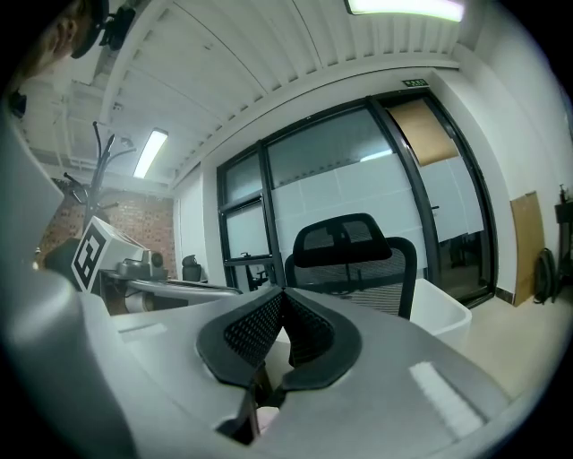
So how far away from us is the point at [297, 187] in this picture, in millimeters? 1580
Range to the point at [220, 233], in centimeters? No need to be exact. 204
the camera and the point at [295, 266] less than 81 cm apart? Yep.
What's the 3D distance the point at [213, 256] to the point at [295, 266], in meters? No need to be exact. 1.69
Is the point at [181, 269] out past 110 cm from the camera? Yep.
